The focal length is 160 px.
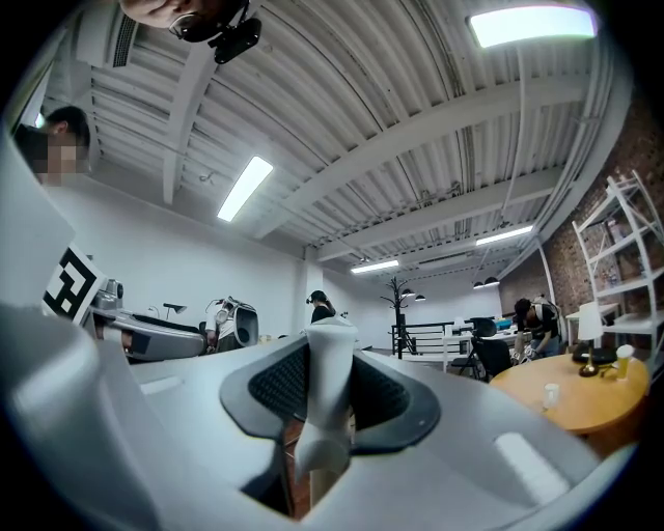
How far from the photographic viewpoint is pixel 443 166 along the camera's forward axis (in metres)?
1.574

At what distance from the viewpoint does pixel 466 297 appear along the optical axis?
3.892 meters

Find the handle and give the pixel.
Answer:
(330, 363)

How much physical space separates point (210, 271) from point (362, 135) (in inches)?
110.04

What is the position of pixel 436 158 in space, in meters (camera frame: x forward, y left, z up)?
(1.485, -1.236, 1.245)

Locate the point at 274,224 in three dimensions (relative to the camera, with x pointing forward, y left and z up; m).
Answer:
(2.403, 0.953, 0.596)

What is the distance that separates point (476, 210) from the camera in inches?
70.36

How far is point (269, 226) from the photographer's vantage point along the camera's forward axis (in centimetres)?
247.7

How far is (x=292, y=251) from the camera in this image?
11.471 feet

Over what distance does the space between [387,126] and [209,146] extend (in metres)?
1.965

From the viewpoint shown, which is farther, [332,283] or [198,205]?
[332,283]

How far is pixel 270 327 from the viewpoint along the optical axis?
9.083 ft

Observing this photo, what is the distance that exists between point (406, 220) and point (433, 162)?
1110 mm

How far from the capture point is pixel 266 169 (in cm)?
112.3

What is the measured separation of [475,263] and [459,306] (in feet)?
4.513

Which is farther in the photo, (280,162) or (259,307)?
(259,307)

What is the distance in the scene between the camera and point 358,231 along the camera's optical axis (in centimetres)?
315.8

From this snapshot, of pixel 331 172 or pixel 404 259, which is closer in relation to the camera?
pixel 331 172
